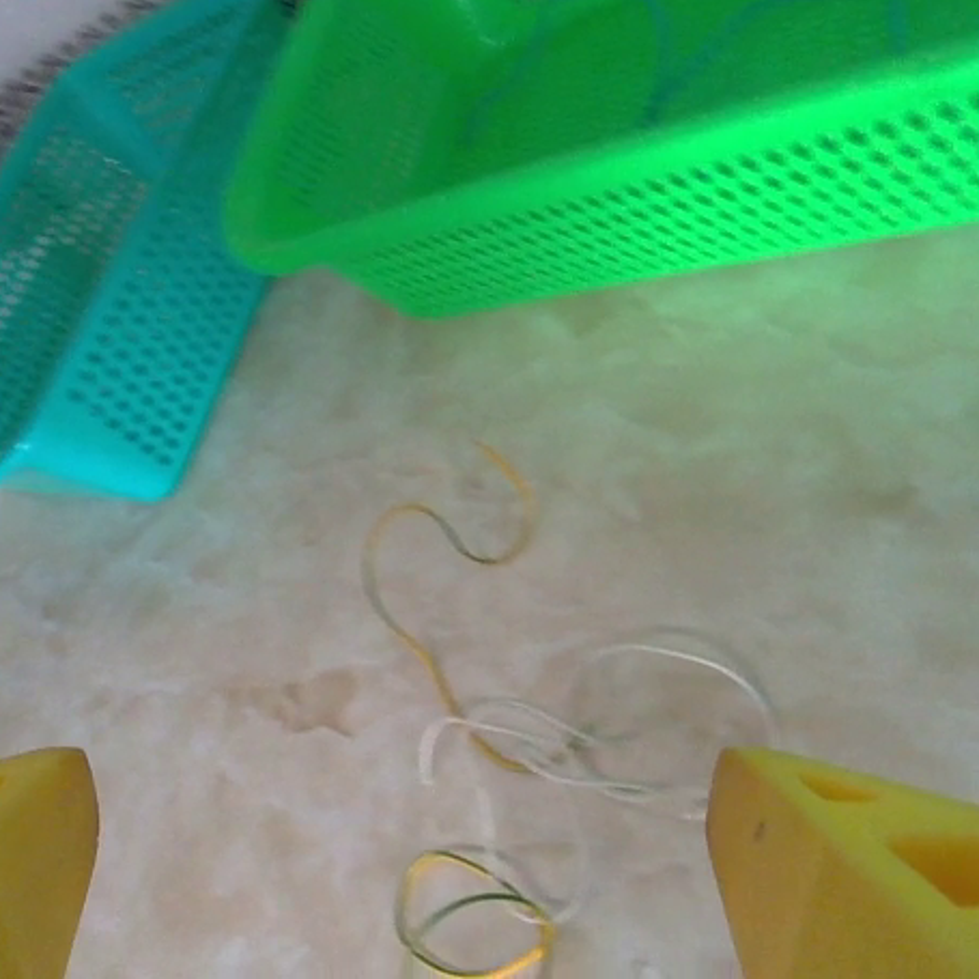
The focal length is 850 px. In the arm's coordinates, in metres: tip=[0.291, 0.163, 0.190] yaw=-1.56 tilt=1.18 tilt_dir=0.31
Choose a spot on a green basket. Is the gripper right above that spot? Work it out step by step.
Green basket: at (495, 123)
Going straight down, the gripper lands at: (813, 950)
Offset right in the image: about -0.048 m
Offset up in the image: about 0.390 m
Image right, in the arm's axes = (cos(yaw), sin(yaw)) = (cos(-1.56), sin(-1.56)) = (0.011, -1.000)
Image up, in the arm's axes = (-sin(yaw), cos(yaw)) = (1.000, 0.011)
Move = offset right * image right + offset up * image up = -0.048 * (0.011, -1.000) + 0.390 * (1.000, 0.011) = (0.389, 0.052) m
Target = tip + move = (0.291, 0.163) + (0.389, 0.052) = (0.680, 0.215) m
Length of the move = sqrt(0.389^2 + 0.052^2) = 0.392 m
Lined up (within 0.02 m)? 0.392 >= 0.02, so no
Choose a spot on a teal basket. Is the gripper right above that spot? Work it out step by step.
Teal basket: at (123, 310)
Going straight down, the gripper lands at: (813, 950)
Offset right in the image: about -0.223 m
Offset up in the image: about 0.286 m
Image right, in the arm's axes = (cos(yaw), sin(yaw)) = (cos(-1.56), sin(-1.56)) = (0.011, -1.000)
Image up, in the arm's axes = (-sin(yaw), cos(yaw)) = (1.000, 0.011)
Move = offset right * image right + offset up * image up = -0.223 * (0.011, -1.000) + 0.286 * (1.000, 0.011) = (0.284, 0.226) m
Target = tip + move = (0.291, 0.163) + (0.284, 0.226) = (0.575, 0.389) m
Length of the move = sqrt(0.284^2 + 0.226^2) = 0.363 m
Lined up (within 0.02 m)? 0.363 >= 0.02, so no
